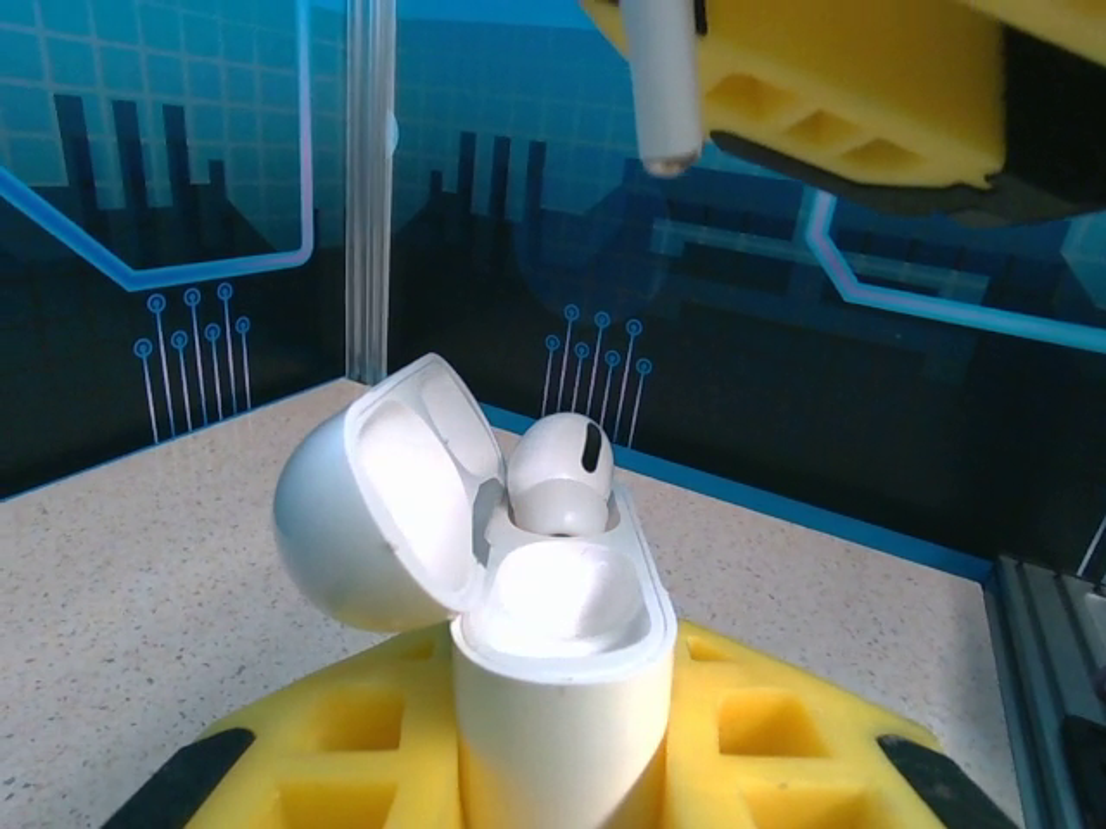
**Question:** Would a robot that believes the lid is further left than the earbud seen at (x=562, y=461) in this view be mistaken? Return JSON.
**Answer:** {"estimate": "no"}

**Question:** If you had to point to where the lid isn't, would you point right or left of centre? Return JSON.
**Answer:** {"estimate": "right"}

